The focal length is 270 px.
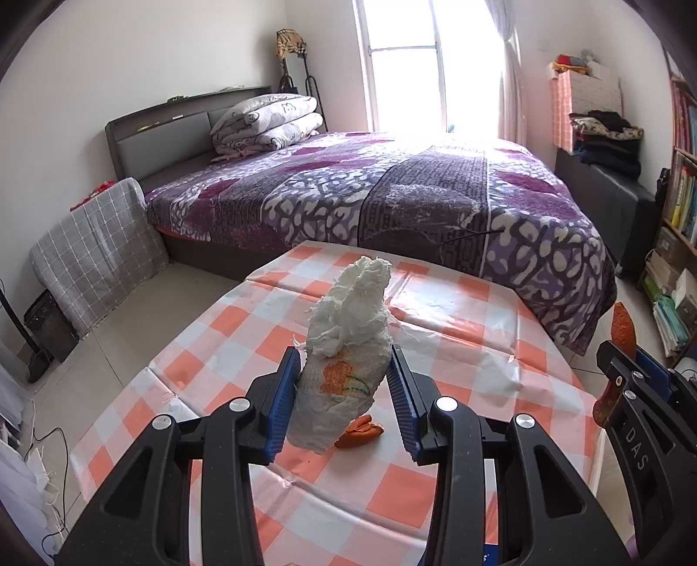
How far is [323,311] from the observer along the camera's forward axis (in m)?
0.110

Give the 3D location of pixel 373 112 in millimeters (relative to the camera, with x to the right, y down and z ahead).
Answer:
(288, -1712, 2196)

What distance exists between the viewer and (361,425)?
0.246 meters

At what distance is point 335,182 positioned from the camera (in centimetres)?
64.9

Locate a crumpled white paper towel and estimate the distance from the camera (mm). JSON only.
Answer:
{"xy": [348, 344], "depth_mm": 103}

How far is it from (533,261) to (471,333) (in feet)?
0.712

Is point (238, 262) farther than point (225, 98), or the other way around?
point (225, 98)

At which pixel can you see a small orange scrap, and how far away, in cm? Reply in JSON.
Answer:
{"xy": [361, 433], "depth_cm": 23.5}

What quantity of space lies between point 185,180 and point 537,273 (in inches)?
60.82

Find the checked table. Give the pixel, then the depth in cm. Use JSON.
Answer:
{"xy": [439, 313], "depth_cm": 36.6}

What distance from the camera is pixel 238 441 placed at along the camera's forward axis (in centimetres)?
6.3

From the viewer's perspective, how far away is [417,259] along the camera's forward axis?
0.512 meters

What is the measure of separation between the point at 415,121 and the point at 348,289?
8.721ft

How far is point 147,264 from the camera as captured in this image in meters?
1.086

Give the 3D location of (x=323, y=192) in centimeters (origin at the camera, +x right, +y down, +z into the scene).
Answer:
(-4.8, -23.0, 61.3)

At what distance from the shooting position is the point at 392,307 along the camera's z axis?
0.379 meters

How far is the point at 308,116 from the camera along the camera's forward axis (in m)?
1.670

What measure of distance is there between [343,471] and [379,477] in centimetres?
3.5

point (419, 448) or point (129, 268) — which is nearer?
point (419, 448)

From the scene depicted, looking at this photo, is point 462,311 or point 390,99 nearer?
point 462,311
